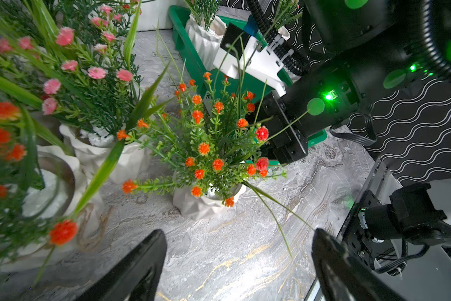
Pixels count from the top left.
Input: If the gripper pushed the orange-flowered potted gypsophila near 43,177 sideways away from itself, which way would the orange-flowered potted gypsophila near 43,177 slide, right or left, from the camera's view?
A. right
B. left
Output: B. left
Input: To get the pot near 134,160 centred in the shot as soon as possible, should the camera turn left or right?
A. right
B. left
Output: B. left
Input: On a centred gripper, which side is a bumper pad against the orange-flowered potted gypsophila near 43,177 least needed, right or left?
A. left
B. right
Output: B. right
